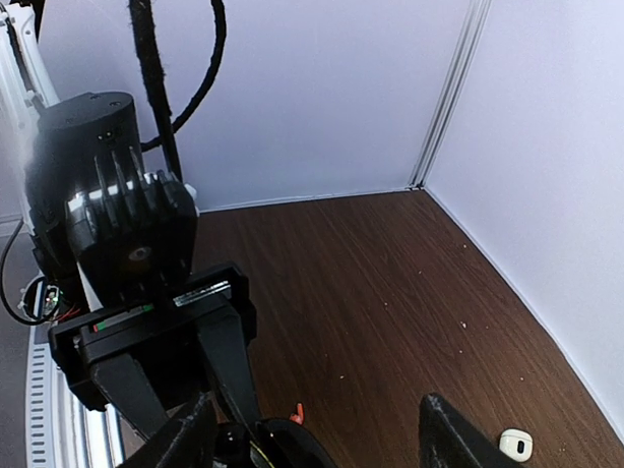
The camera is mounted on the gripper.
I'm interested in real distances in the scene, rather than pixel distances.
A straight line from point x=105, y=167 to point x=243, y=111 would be 55 centimetres long.
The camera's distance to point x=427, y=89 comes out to 70 centimetres.
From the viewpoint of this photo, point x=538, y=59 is 50 centimetres away.
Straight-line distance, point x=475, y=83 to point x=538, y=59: 17 centimetres.
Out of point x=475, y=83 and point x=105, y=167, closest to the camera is point x=105, y=167.
